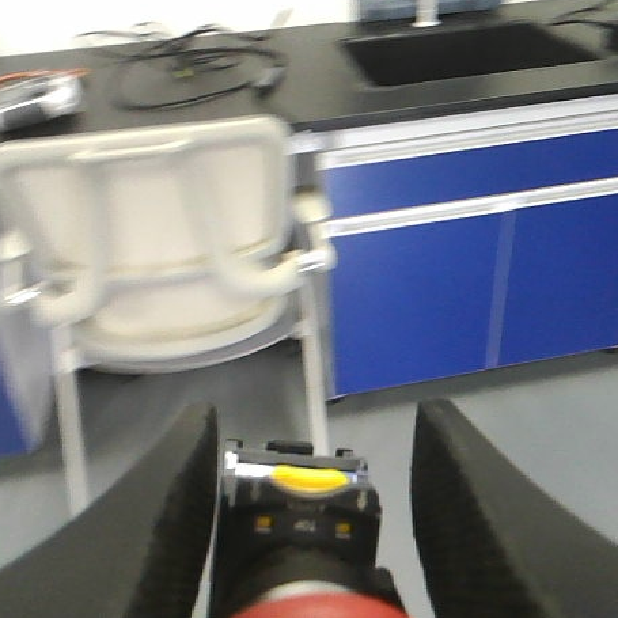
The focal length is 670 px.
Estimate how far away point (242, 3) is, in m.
1.761
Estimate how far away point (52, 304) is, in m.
1.092
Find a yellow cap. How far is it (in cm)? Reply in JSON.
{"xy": [300, 478], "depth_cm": 11.9}
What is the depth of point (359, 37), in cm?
167.2
